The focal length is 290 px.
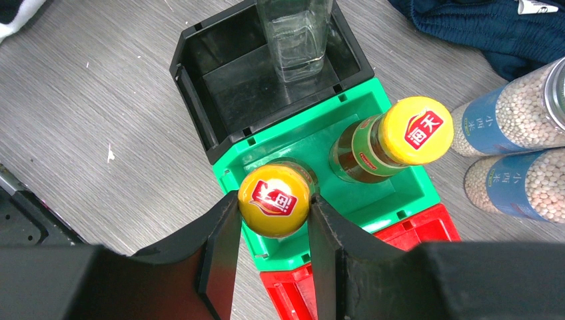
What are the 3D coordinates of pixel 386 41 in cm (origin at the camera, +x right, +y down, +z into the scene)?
(12.3, -14.1, 33.0)

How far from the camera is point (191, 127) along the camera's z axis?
0.35 metres

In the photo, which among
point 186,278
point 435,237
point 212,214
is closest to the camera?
point 186,278

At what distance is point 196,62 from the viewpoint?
31.3cm

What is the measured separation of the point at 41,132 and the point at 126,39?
0.16 m

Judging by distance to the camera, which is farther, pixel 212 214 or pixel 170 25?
pixel 170 25

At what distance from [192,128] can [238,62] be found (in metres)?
0.10

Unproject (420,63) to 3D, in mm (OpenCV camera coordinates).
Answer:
(160, -113, 325)

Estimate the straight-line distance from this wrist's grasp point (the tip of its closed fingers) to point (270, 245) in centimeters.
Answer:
16.1

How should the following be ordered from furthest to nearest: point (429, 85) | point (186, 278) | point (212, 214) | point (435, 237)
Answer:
1. point (429, 85)
2. point (435, 237)
3. point (212, 214)
4. point (186, 278)

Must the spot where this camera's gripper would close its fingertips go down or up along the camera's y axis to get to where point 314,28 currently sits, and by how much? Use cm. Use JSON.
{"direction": "up", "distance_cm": 12.5}

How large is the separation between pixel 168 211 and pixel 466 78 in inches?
14.76

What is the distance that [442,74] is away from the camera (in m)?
0.32

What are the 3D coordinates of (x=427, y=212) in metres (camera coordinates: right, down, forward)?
(0.124, 0.041, 0.240)

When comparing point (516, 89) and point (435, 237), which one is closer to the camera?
point (516, 89)

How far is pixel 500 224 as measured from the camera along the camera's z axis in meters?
0.31

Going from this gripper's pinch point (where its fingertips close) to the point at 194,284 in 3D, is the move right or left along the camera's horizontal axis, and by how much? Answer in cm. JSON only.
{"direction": "left", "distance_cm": 1.7}

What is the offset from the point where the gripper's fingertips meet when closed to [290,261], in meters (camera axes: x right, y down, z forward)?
(0.013, 0.066, 0.100)

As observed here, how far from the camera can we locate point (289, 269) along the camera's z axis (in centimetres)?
25.0

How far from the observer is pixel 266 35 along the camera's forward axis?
244 mm

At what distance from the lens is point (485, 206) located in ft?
0.94

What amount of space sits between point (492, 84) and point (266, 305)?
1.157 ft

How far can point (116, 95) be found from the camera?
357 mm

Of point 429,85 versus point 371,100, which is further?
point 429,85

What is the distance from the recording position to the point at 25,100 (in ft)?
1.21

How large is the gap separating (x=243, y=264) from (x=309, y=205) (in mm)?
230

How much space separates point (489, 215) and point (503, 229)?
0.02m
